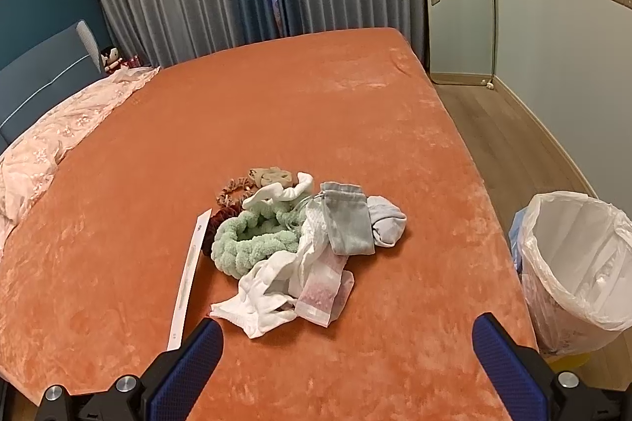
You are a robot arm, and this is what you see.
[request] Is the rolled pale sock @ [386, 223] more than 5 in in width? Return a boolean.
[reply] false
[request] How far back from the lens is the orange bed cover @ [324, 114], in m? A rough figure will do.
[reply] It's about 0.70 m away.
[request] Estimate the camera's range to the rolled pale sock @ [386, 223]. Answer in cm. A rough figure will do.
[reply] The rolled pale sock @ [386, 223] sits about 40 cm away.
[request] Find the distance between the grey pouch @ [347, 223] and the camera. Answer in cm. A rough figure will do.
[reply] 39 cm.
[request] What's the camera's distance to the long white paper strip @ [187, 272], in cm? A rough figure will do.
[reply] I'd say 39 cm.
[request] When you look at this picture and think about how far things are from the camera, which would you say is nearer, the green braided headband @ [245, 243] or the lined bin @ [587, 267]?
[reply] It's the green braided headband.
